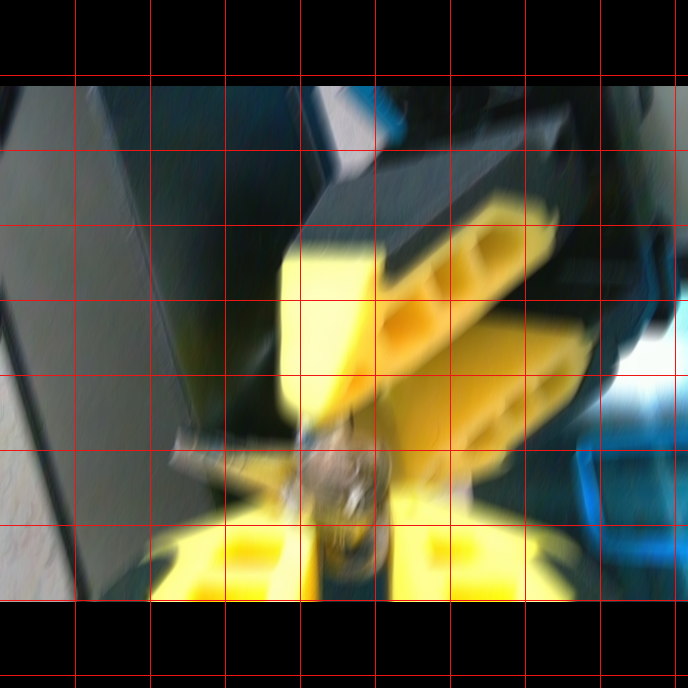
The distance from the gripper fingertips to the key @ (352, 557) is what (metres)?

0.011 meters

